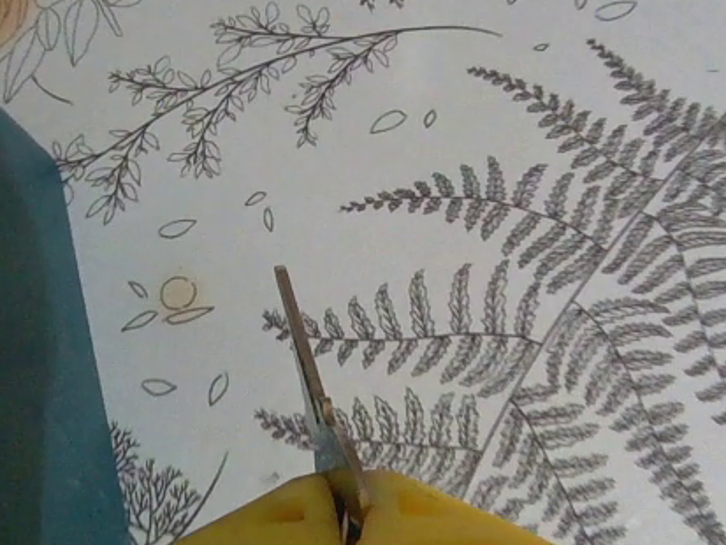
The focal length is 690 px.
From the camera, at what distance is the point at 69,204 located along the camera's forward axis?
14.7 centimetres

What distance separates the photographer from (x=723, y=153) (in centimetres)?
15.1

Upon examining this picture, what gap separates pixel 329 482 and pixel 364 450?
0.05 meters

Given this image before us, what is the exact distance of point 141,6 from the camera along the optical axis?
159 millimetres

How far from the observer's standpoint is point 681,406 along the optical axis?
13.9 centimetres

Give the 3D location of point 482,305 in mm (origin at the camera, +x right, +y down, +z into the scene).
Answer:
(25, 7, 143)

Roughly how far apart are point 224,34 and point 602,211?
0.09m

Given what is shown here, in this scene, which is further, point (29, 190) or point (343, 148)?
point (343, 148)

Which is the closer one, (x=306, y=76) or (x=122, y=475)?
(x=122, y=475)

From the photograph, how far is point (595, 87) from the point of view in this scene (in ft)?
0.51

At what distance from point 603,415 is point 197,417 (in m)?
0.08

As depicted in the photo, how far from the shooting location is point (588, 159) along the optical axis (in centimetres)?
15.1

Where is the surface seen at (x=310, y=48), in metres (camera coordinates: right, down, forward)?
(-0.012, -0.052, 0.156)

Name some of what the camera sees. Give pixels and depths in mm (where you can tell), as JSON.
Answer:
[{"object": "key", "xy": [306, 361]}, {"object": "table", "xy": [614, 44], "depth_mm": 157}]

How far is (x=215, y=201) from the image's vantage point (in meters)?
0.15

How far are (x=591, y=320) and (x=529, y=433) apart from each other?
26 millimetres

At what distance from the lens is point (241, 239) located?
14.6cm
